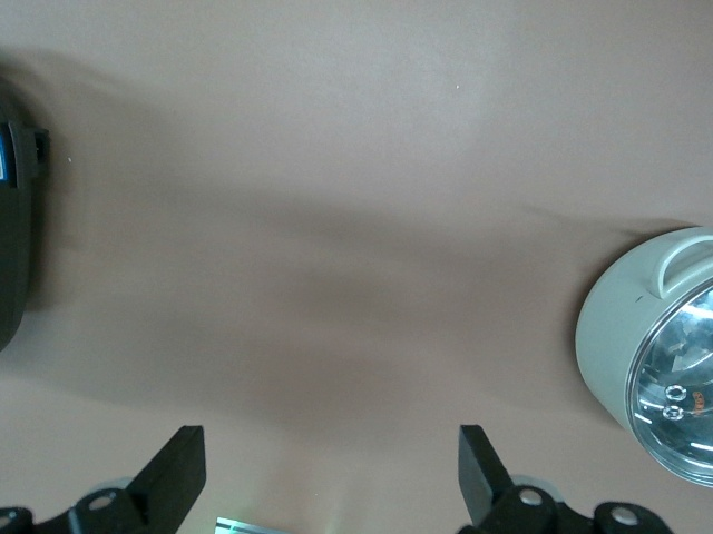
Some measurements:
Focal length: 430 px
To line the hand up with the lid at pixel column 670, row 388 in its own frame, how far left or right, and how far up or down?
Right 33.0 cm, then down 8.3 cm.
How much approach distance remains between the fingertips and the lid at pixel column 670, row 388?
About 27.2 cm.
